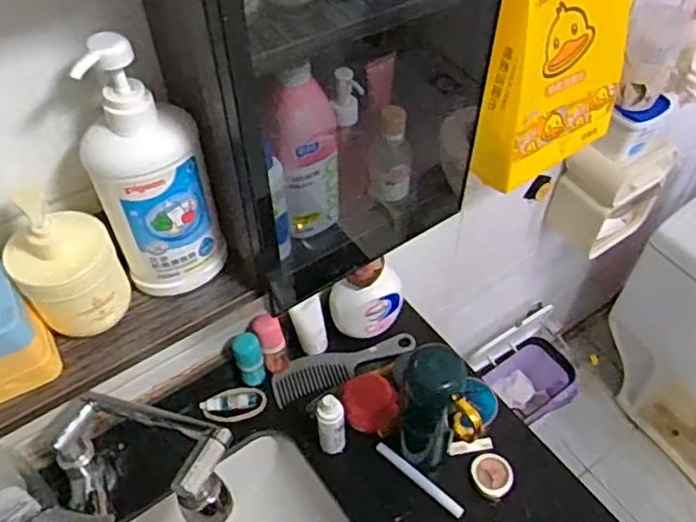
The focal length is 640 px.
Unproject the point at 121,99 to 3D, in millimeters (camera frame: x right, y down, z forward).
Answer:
(-162, -116, 476)

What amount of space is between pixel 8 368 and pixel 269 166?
259 millimetres

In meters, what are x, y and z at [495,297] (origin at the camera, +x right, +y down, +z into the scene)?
(0.372, 0.093, 1.582)

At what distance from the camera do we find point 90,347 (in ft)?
1.908

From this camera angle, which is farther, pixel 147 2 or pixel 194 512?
pixel 194 512

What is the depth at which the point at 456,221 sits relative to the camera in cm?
150.5

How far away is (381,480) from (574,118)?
53.3cm

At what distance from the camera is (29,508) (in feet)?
2.332

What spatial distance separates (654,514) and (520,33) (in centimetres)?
135.3

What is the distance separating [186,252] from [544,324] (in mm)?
1134

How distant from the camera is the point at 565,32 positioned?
2.453ft

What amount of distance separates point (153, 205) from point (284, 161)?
0.390ft

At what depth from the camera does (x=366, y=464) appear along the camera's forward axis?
81.6 cm

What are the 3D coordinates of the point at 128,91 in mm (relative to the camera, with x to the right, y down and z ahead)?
(-157, -122, 475)

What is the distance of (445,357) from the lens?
0.734 metres

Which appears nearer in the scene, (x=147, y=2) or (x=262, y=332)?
(x=147, y=2)

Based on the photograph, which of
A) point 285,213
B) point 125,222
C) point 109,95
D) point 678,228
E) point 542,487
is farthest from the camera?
point 678,228

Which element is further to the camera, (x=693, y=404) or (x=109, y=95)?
(x=693, y=404)

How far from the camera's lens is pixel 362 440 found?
823 mm

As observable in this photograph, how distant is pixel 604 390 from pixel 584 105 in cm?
109.8

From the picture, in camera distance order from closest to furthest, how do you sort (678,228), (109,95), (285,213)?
(109,95) → (285,213) → (678,228)

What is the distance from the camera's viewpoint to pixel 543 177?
3.660 ft

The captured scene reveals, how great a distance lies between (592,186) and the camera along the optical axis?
1075 mm
